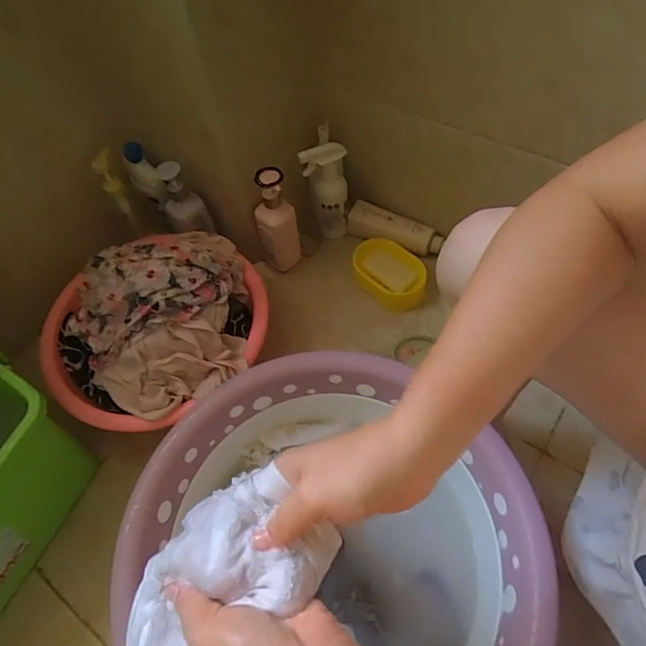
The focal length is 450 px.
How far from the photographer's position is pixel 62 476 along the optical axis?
2.483ft

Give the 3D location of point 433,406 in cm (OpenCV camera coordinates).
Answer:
(6.4, 4.8, 25.9)

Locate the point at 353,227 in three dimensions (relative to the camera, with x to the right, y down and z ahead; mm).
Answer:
(68, -213, 1008)

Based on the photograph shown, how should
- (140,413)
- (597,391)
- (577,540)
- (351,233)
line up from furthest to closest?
1. (351,233)
2. (140,413)
3. (577,540)
4. (597,391)

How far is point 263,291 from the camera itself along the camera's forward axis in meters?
0.85

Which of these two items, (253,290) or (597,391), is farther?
(253,290)

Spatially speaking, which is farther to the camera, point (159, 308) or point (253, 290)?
point (253, 290)

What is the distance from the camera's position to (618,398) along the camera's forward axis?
383 mm

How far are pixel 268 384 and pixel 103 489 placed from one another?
395mm

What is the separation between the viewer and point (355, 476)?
0.24 metres

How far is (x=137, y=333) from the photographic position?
26.86 inches

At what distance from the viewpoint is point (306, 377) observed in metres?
0.66

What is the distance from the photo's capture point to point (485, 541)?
1.996ft

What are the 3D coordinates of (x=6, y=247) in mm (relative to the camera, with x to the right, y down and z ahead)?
(-579, -139, 823)

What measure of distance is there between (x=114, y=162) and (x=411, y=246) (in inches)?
24.83

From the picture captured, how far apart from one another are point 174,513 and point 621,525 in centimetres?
55.3

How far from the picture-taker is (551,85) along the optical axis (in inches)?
23.86

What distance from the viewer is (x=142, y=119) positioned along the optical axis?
0.83 m

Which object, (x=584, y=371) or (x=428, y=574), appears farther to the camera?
(x=428, y=574)

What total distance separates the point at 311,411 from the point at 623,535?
0.43m

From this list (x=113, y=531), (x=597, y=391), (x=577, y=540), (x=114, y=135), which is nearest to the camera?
(x=597, y=391)

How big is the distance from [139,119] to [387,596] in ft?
2.88

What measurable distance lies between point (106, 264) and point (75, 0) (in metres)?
0.38
